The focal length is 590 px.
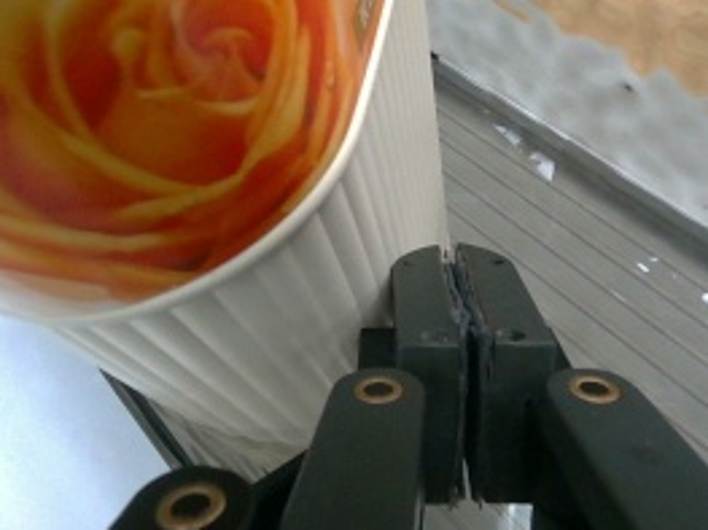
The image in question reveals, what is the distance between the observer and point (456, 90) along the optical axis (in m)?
0.227

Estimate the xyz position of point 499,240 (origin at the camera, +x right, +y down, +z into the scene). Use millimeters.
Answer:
(48, -8, 191)

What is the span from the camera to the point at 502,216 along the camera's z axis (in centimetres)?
19.6

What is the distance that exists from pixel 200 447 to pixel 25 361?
72mm

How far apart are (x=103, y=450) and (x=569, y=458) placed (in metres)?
0.158

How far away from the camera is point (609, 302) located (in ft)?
0.569

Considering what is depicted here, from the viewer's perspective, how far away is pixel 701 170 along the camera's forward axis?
16.8 cm

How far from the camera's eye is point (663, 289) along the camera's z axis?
0.564 feet

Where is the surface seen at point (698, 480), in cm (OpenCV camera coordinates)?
(3.3, 2.1, 5.4)

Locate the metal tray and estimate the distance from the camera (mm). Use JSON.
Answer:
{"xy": [690, 289], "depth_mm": 170}

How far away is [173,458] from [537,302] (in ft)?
0.386

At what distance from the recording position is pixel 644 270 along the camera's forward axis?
0.578 feet

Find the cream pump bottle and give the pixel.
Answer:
(273,302)

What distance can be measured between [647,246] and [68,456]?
19.0cm

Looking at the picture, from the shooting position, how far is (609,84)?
0.571 ft

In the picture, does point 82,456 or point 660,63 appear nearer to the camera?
point 660,63

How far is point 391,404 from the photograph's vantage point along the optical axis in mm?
68

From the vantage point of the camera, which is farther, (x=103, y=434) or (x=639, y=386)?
(x=103, y=434)

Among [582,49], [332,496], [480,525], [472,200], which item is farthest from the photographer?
[472,200]
